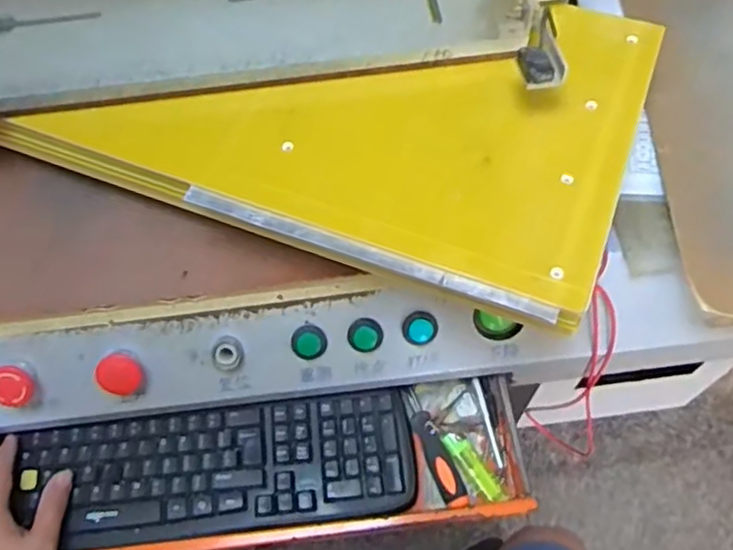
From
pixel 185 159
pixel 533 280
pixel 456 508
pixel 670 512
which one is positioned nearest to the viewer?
pixel 533 280

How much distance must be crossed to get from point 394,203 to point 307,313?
0.454ft

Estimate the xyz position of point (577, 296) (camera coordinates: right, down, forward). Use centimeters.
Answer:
(14.4, 1.5, 45.5)

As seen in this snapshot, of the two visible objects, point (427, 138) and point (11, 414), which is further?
point (11, 414)

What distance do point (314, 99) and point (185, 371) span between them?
272mm

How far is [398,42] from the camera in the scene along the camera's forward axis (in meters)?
0.567

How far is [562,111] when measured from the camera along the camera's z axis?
544 millimetres

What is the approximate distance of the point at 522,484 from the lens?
636 mm

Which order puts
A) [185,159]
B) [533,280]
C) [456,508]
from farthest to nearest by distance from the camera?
[456,508]
[185,159]
[533,280]

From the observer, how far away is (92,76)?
1.823 ft

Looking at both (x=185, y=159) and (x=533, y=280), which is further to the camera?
(x=185, y=159)

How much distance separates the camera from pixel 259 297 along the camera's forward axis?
58.8cm

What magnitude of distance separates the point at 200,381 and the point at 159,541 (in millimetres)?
152

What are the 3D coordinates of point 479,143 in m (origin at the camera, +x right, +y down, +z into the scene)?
(0.091, -0.107, 0.535)

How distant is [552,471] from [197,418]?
3.049 ft

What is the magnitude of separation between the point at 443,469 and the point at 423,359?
10.6cm

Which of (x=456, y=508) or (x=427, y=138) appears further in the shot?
(x=456, y=508)

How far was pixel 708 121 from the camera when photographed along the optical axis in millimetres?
631

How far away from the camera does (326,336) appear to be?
23.59 inches

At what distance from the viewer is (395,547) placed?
127.5cm

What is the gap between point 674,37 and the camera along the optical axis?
0.698m

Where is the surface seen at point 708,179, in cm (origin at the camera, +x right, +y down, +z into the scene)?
(31.7, -8.8, 61.7)

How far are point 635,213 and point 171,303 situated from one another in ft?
1.420
